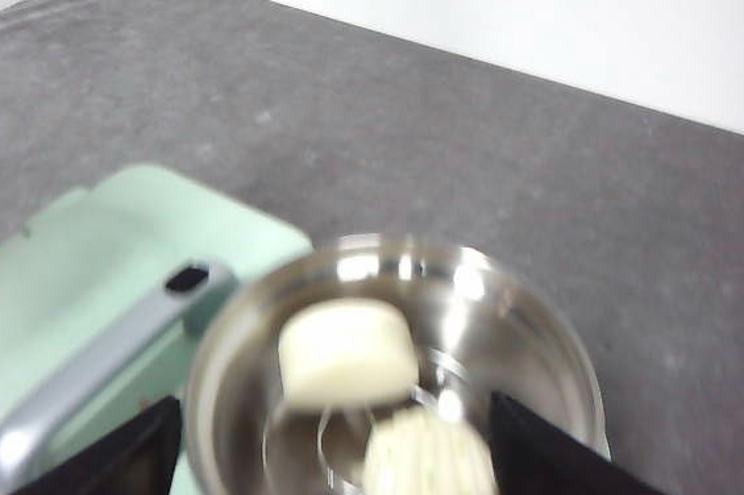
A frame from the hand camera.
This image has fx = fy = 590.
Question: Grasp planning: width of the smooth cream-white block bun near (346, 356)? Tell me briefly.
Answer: The width across the smooth cream-white block bun near (346, 356) works out to 5.8 centimetres.

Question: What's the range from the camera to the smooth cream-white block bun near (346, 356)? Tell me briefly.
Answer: The smooth cream-white block bun near (346, 356) appears at a camera distance of 25.1 centimetres.

